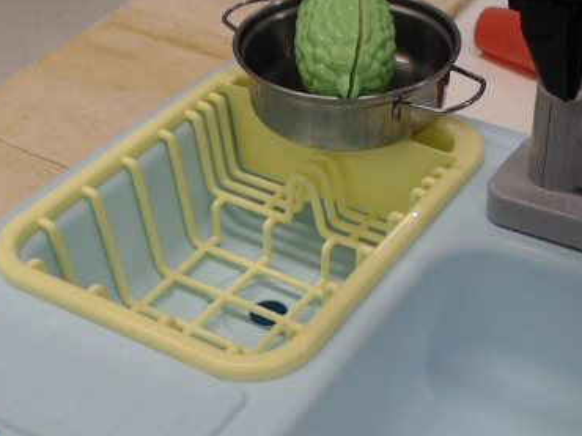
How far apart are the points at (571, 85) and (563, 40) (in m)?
0.02
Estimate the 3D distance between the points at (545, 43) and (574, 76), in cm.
2.2
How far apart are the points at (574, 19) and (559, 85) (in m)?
0.03
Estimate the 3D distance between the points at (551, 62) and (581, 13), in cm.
2.2
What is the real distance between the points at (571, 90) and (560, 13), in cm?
3.9
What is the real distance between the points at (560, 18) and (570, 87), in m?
0.04
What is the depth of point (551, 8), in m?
0.28
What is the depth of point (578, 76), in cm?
31.9
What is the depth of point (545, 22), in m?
0.29
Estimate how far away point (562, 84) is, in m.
0.31
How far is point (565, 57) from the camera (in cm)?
29.9
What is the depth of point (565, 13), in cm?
28.0
